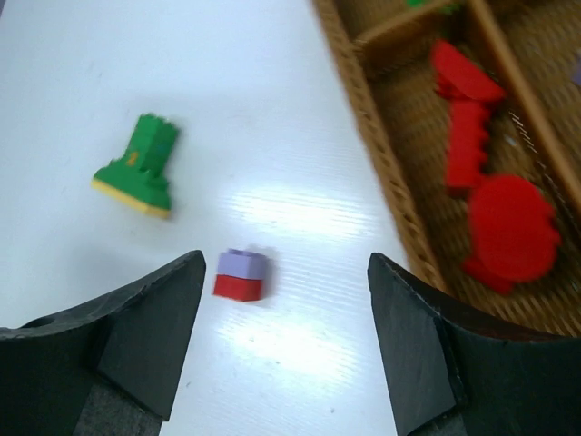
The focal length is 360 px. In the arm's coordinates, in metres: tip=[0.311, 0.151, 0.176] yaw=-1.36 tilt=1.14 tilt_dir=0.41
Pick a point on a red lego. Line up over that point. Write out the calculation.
Red lego: at (241, 290)
Where the gripper would land: (370, 278)
Gap right in the picture ≈ -0.103 m
Gap up in the picture ≈ -0.010 m
Picture right, in the arm's axes = (cos(yaw), sin(yaw)) = (cos(-1.36), sin(-1.36)) = (0.209, -0.978)
Picture up, in the arm's axes = (-sin(yaw), cos(yaw)) = (0.978, 0.209)
Move = gap right × picture right + gap up × picture up = -0.103 × (0.209, -0.978) + (-0.010) × (0.978, 0.209) = (-0.031, 0.099) m
Target = tip + move = (0.311, 0.151) + (-0.031, 0.099) = (0.280, 0.250) m
Distance to move = √((-0.031)² + 0.099²) = 0.104 m
Lined up before the move (within 0.02 m)? 0.104 ≥ 0.02, so no
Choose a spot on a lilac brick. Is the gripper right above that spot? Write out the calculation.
Lilac brick: at (239, 263)
Where the gripper would land: (370, 278)
Gap right in the picture ≈ -0.107 m
Gap up in the picture ≈ 0.013 m
Picture right, in the arm's axes = (cos(yaw), sin(yaw)) = (cos(-1.36), sin(-1.36)) = (0.209, -0.978)
Picture up, in the arm's axes = (-sin(yaw), cos(yaw)) = (0.978, 0.209)
Move = gap right × picture right + gap up × picture up = -0.107 × (0.209, -0.978) + 0.013 × (0.978, 0.209) = (-0.010, 0.107) m
Target = tip + move = (0.311, 0.151) + (-0.010, 0.107) = (0.301, 0.258) m
Distance to move = √((-0.010)² + 0.107²) = 0.107 m
Lined up (within 0.02 m)? 0.107 ≥ 0.02, so no
